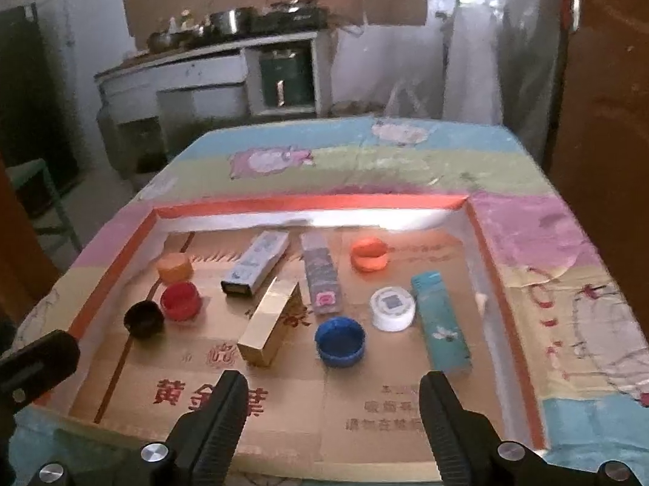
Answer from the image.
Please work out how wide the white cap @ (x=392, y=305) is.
About 2.9cm
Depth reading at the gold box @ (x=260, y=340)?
About 21.8cm
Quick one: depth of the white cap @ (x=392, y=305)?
About 23.9cm
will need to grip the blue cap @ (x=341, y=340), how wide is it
About 3.0cm
